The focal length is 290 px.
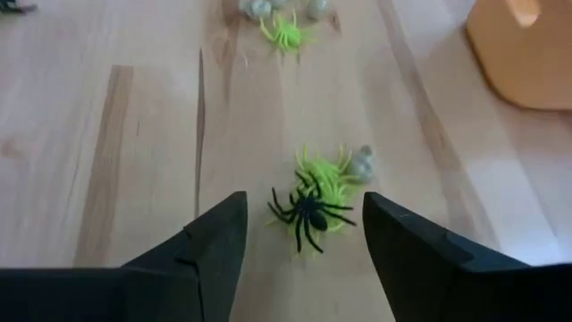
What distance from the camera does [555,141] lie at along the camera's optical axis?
0.565 feet

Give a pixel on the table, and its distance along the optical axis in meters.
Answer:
(142, 134), 0.134 meters

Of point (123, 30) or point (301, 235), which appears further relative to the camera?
point (123, 30)

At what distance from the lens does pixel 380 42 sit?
186mm

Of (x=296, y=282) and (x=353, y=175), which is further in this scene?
(x=353, y=175)

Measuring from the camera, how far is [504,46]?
16.7cm

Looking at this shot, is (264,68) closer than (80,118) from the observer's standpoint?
No

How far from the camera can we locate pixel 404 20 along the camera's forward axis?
7.86 inches

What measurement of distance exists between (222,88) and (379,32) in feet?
0.368

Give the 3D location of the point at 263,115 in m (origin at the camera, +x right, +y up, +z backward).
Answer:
(-0.011, 0.021, -0.148)

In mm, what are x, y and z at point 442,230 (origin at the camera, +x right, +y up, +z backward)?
(42, -19, -76)

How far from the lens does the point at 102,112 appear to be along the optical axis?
13.5 cm

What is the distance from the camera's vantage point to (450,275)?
0.061 metres

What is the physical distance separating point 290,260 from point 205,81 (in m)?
0.098

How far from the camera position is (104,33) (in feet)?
0.508

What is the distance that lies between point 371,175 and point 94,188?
4.88 inches

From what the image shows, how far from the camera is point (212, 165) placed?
13.2 centimetres

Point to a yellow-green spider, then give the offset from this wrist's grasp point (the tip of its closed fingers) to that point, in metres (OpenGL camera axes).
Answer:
(326, 177), offset (0.009, 0.009, -0.027)

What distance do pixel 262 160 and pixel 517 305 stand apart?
0.345 feet
